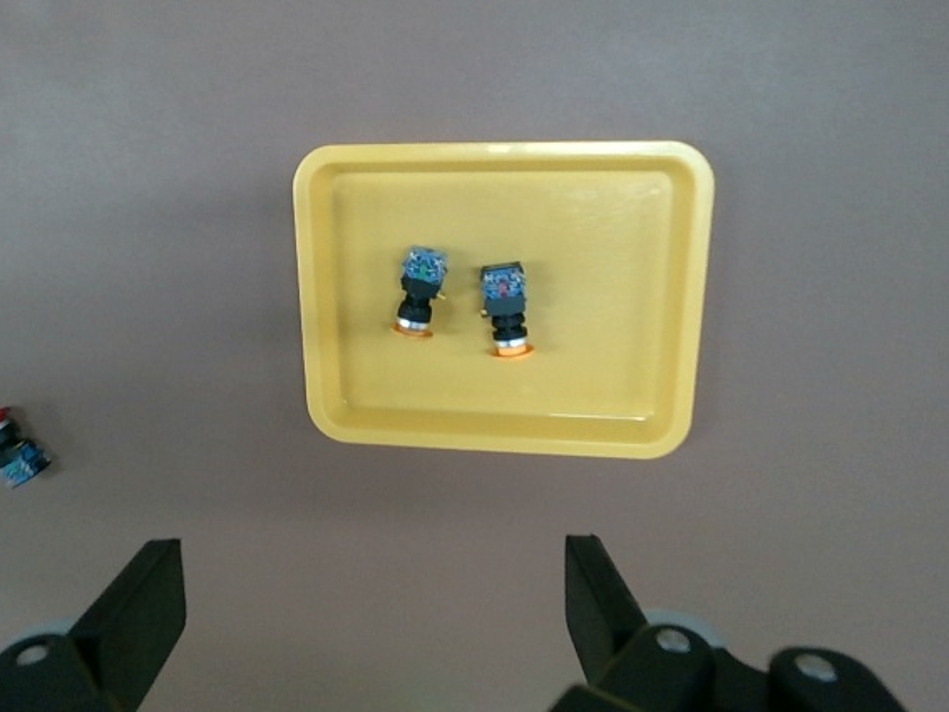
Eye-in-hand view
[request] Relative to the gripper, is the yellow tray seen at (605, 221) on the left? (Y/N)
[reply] N
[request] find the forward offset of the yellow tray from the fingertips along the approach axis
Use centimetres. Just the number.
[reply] 38.2
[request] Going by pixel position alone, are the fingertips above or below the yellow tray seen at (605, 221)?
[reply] below
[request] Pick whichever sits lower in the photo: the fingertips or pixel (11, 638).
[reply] pixel (11, 638)
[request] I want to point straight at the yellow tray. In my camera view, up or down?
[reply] up
